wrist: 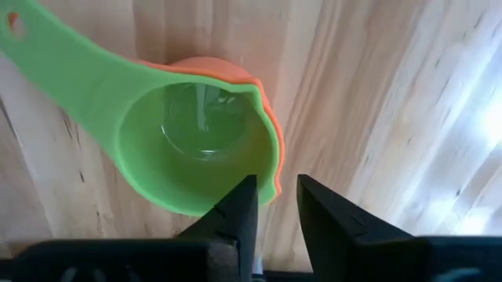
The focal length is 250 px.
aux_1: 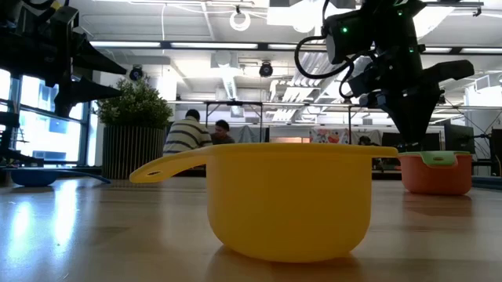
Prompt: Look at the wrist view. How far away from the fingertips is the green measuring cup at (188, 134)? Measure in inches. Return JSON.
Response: {"estimate_in": 3.3}

